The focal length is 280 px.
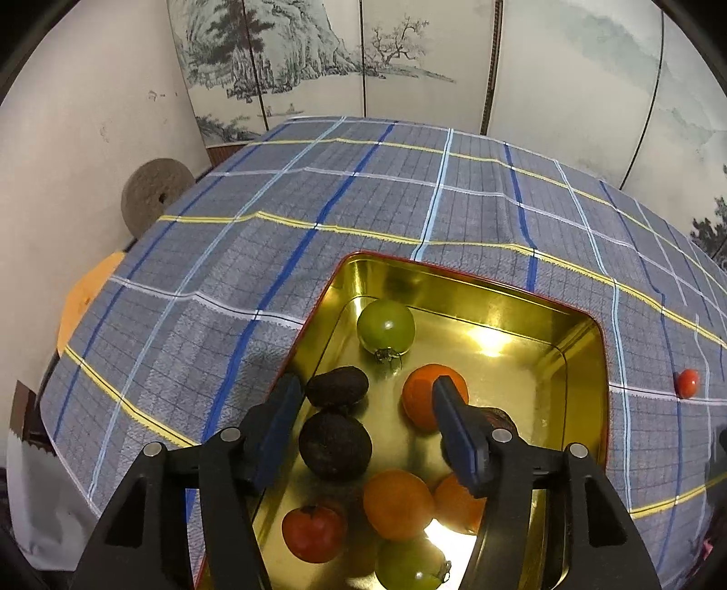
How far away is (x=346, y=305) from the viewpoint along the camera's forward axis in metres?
0.19

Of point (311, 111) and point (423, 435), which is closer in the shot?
point (423, 435)

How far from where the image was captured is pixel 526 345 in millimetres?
180

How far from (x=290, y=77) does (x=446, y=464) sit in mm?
1292

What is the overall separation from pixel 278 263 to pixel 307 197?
101 mm

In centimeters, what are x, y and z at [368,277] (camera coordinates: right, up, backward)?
(0.2, 1.9, -18.1)

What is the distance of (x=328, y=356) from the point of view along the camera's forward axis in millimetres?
181

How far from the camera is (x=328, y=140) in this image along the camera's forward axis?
389mm

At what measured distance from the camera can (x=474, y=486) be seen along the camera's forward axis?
0.207 ft

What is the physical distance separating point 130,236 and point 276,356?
148.3 cm

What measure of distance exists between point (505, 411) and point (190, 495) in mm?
217

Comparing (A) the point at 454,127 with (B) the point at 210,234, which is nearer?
(B) the point at 210,234

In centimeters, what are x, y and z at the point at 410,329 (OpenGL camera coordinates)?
(2.8, -1.4, -16.6)

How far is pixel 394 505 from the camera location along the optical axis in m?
0.11

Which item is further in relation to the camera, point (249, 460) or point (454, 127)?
point (454, 127)

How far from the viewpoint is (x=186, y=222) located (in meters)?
0.29

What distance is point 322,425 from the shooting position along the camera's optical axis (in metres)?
0.13

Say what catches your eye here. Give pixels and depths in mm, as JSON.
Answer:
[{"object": "green tomato", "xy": [386, 326], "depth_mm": 159}, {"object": "red tomato", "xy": [313, 533], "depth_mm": 99}, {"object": "gold-lined tin", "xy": [586, 345], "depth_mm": 143}, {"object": "round stone disc", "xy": [154, 195], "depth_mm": 1037}]
